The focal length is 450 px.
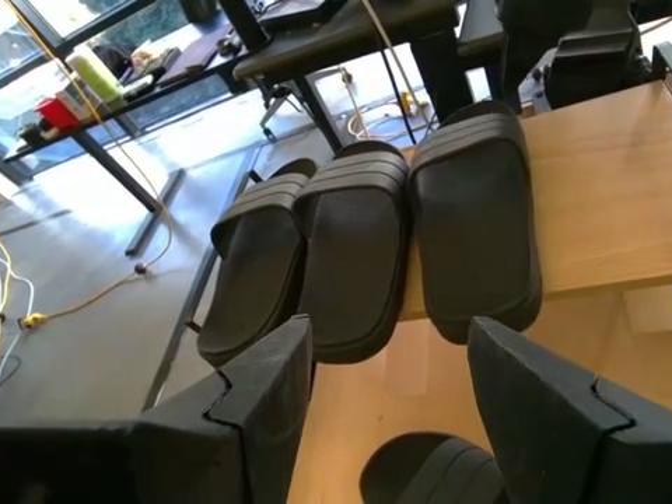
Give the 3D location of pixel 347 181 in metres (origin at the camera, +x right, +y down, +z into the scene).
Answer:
(0.010, -0.058, 0.374)

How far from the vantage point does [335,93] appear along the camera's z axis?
273.7cm

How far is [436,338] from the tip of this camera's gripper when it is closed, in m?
0.39

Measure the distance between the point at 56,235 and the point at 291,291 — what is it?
3748 mm

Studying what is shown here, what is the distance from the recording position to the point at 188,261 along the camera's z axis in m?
2.44

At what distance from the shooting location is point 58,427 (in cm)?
3.6

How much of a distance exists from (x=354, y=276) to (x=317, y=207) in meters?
0.08

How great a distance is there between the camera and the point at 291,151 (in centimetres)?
271.3

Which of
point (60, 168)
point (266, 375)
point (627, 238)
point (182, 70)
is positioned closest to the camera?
point (266, 375)

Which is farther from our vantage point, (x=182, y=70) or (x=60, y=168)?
(x=60, y=168)

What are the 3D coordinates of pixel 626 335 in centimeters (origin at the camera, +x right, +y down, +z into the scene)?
(26.0, 7.5, 39.3)

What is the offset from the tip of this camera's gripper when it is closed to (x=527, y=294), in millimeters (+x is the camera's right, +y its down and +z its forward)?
(101, 5, 159)

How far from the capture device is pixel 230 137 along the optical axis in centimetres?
324.9

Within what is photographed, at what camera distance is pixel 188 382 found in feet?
6.06

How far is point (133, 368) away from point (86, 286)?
3.202ft

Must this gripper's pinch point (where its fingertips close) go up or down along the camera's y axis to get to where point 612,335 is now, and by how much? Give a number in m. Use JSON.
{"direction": "down", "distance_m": 0.055}

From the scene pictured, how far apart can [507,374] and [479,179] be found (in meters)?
0.27

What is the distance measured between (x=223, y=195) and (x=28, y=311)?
1457 mm

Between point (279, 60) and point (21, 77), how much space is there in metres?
3.95

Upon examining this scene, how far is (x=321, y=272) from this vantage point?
0.36 metres

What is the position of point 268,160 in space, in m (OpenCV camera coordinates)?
(-0.411, -0.558, 2.783)

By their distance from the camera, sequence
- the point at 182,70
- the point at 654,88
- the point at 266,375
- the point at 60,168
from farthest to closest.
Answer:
the point at 60,168, the point at 182,70, the point at 654,88, the point at 266,375

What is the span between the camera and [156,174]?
3.40 m

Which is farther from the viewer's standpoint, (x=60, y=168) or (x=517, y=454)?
(x=60, y=168)

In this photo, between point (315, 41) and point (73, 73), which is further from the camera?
point (73, 73)

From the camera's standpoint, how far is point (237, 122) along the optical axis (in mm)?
3369

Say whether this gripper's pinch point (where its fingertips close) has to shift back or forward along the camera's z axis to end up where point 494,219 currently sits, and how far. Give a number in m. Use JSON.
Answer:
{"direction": "forward", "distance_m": 0.200}
